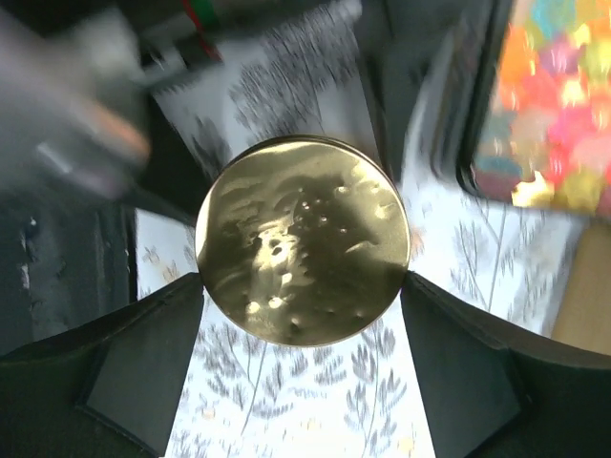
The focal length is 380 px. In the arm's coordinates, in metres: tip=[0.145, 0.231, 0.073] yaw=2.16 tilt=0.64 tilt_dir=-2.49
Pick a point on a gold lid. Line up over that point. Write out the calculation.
Gold lid: pixel (302, 234)
Where the gripper would land: (302, 281)
Gap right in the image ~ 0.001 m
Gap up in the image ~ 0.021 m
Image right, in the arm's axes = (cos(yaw), sin(yaw)) = (cos(2.16), sin(2.16)) = (-0.556, 0.831)
Image up, in the arm's axes = (-sin(yaw), cos(yaw)) = (-0.831, -0.556)
Move = gap right * image right + gap up * image up = 0.001 * (-0.556, 0.831) + 0.021 * (-0.831, -0.556) = (-0.018, -0.011) m
New position = tip + move = (0.145, 0.231) + (-0.018, -0.011) = (0.127, 0.220) m
Length of the move = sqrt((-0.018)**2 + (-0.011)**2) = 0.021 m
Lined up already (within 0.02 m)? 0.021 >= 0.02, so no
